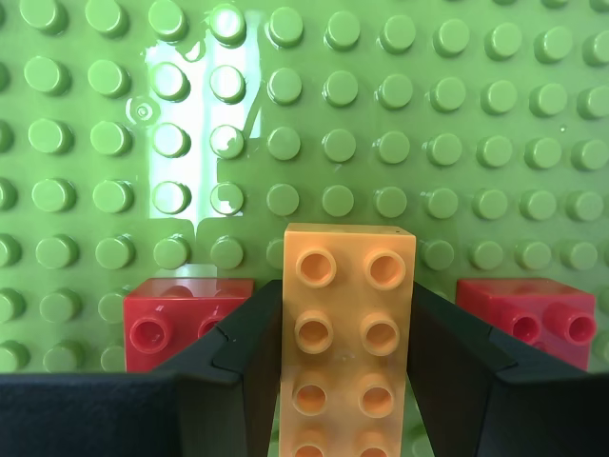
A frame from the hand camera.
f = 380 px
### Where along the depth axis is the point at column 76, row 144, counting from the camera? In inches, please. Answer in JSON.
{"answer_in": 4.3}

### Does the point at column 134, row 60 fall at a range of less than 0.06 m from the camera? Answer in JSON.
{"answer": false}

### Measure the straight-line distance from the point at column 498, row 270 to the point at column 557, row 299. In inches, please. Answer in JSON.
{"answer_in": 0.8}

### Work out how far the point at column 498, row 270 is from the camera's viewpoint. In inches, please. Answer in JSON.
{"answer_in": 4.9}

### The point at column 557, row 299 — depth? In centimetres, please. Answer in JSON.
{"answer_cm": 10.9}

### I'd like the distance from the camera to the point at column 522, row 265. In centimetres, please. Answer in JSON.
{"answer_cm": 12.3}

